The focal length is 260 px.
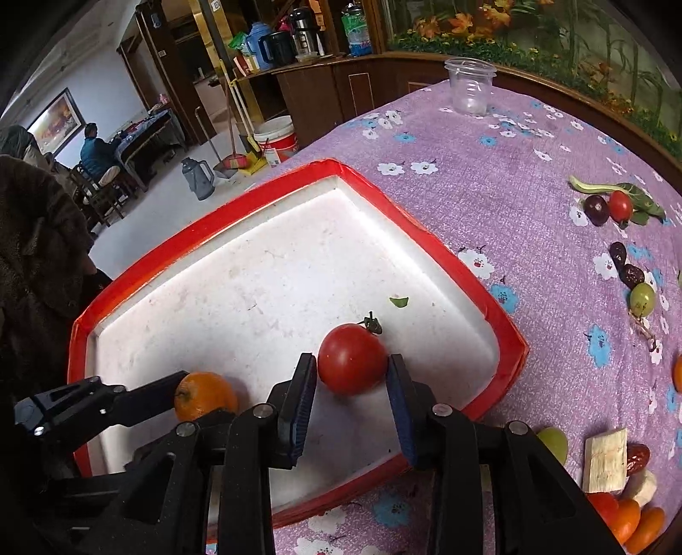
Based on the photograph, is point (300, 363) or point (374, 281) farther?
point (374, 281)

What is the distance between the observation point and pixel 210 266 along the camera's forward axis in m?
0.188

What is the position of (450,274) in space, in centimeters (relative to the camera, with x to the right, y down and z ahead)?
(5.6, -1.1, 13.6)

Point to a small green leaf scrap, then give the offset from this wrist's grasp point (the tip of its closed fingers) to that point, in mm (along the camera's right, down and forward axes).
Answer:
(399,301), offset (29, -32, 21)

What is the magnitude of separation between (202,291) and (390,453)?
0.544ft

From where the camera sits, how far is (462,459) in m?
0.055

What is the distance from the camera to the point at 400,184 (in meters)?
0.214

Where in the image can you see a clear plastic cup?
(470, 85)

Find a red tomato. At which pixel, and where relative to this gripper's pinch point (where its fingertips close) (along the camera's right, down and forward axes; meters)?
(352,357), offset (0.001, -0.010, -0.024)

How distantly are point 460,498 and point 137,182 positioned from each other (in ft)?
12.122

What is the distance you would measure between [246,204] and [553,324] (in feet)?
0.775

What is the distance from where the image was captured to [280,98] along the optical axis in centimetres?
154.2

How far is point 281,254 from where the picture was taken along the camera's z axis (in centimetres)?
18.2

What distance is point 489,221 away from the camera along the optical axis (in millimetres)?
175

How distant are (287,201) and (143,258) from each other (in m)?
0.133

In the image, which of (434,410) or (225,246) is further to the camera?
(225,246)

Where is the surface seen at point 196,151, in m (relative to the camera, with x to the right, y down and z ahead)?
(-1.875, -1.755, 2.494)

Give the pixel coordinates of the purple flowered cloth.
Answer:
(490, 179)

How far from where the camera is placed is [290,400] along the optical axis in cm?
8.4

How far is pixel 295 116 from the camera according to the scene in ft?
4.295
